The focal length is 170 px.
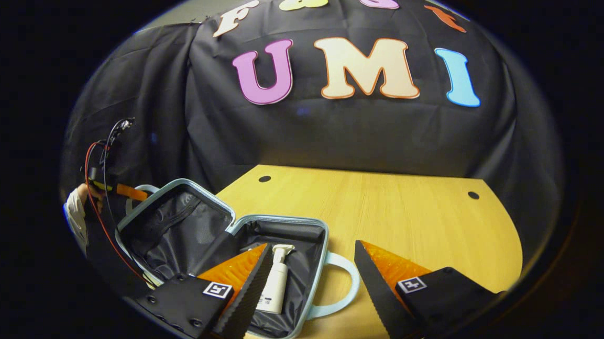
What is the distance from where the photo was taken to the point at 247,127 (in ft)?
2.455

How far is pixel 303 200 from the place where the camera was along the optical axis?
0.558 m

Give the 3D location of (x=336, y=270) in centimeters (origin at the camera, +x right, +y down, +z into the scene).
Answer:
(7.2, 24.8, 29.4)

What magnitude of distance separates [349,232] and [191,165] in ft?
3.291

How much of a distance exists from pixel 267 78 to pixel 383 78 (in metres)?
0.465

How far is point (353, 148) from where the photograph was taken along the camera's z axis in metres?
0.650

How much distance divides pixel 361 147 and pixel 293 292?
23.64 inches

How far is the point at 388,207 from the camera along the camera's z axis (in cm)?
46.6

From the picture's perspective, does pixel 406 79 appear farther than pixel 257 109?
No

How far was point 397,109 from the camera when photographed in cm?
52.1

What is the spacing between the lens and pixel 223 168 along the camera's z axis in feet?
3.053

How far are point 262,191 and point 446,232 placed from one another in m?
0.657

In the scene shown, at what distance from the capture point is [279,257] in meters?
0.297

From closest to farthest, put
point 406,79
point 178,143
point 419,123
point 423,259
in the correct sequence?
point 423,259 → point 406,79 → point 419,123 → point 178,143

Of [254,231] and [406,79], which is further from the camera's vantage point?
[406,79]

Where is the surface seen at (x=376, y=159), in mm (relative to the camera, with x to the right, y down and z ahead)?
(309, -48, 644)

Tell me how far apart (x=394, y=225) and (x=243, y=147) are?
2.516 ft

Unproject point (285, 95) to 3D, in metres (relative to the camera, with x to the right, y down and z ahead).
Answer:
(-0.071, -0.340, 0.621)

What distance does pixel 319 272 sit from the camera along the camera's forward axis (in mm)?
231

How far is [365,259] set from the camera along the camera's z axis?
11.2 cm

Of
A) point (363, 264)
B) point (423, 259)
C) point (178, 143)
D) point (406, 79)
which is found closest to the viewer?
point (363, 264)

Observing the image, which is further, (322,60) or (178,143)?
(178,143)

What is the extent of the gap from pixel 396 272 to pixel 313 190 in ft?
1.735
